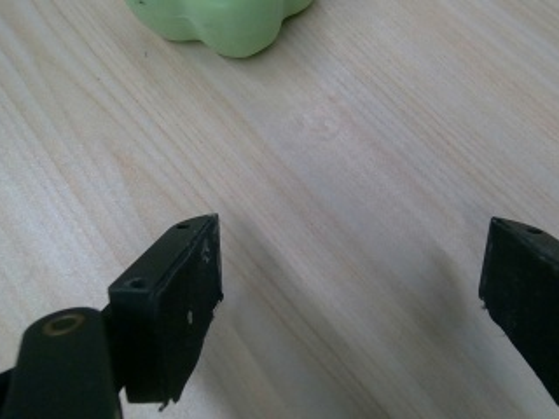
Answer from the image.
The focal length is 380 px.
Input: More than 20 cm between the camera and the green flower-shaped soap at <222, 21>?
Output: no
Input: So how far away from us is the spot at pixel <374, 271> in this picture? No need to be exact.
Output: about 11 cm
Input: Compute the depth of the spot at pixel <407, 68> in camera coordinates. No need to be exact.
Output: about 13 cm
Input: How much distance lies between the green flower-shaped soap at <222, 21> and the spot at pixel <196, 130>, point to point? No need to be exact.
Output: about 3 cm
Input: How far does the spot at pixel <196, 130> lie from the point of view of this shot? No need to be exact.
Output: about 13 cm
